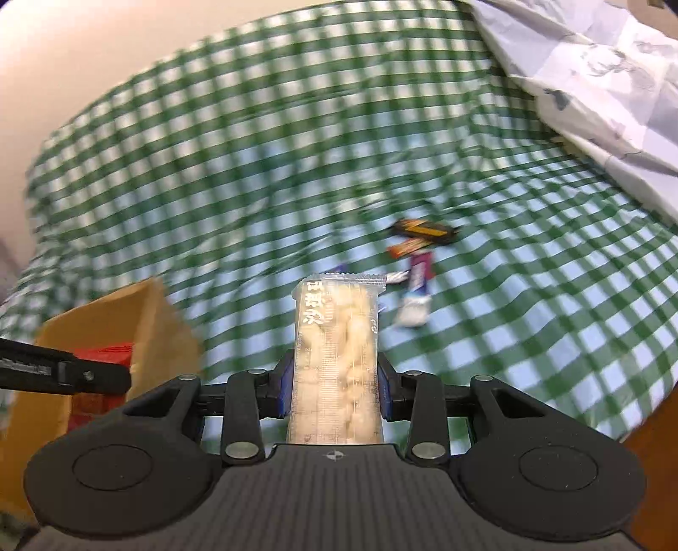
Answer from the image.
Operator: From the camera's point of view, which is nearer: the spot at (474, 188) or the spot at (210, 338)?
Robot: spot at (210, 338)
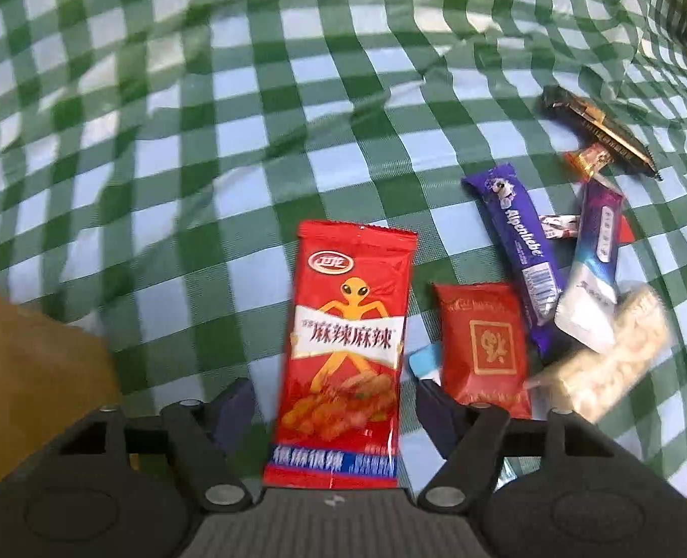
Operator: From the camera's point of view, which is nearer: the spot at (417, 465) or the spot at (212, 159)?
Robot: spot at (417, 465)
